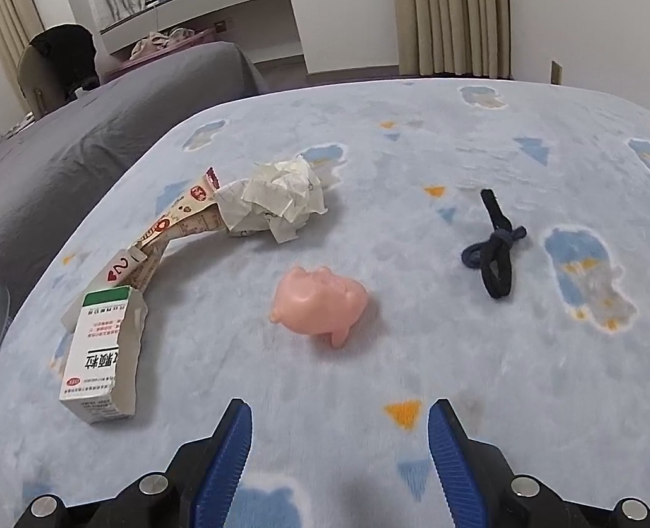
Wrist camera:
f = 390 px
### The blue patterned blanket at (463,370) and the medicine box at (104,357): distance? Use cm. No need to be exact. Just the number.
19

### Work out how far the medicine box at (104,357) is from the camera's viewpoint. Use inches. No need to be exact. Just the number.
7

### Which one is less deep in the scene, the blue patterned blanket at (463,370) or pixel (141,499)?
pixel (141,499)

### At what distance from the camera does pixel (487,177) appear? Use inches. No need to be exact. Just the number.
11

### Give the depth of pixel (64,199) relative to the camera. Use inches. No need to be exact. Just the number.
24

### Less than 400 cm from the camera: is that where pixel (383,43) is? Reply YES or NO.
YES.

